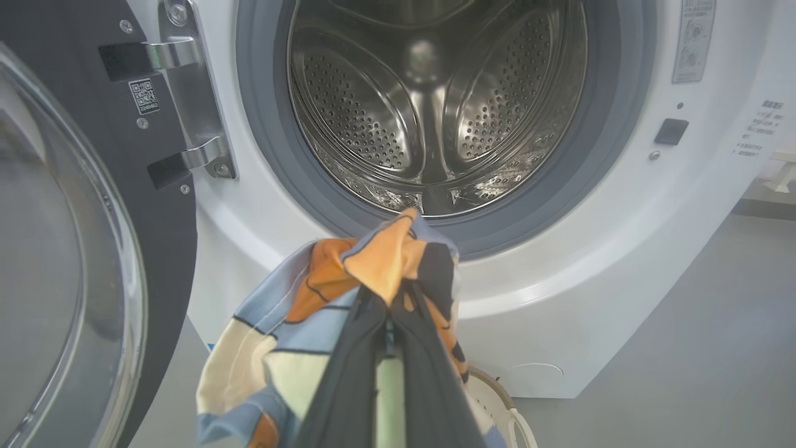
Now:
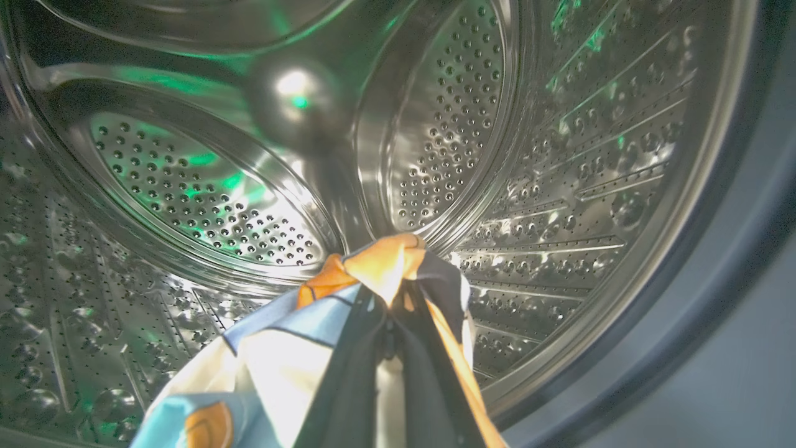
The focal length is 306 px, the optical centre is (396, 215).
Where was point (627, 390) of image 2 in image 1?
[544, 169]
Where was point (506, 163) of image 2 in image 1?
[539, 121]
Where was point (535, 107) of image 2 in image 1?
[563, 86]
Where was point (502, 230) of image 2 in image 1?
[526, 161]
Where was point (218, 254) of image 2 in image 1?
[348, 148]
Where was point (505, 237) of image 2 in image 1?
[527, 164]
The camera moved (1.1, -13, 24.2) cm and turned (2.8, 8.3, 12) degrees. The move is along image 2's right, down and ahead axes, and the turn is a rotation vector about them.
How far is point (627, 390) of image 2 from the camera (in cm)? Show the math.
In image 1: (544, 169)
Lens distortion: too large to triangulate
Depth ~ 11.5 cm
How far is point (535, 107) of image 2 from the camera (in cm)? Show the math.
In image 1: (563, 86)
Lens distortion: small
Without the rotation = (563, 86) rotated by (-2.8, -8.3, -12) degrees = (481, 85)
Shift in x = 481 - 535 = -54 px
Pixels from centre = 481 - 396 = 85 px
Depth = (focal length * move right - pixels from centre * move ahead) / shift = (306 * 1.1 - 85 * 24.2) / (-54) = (336.6 - 2057) / (-54) = -1720.4 / (-54) = 31.9 cm
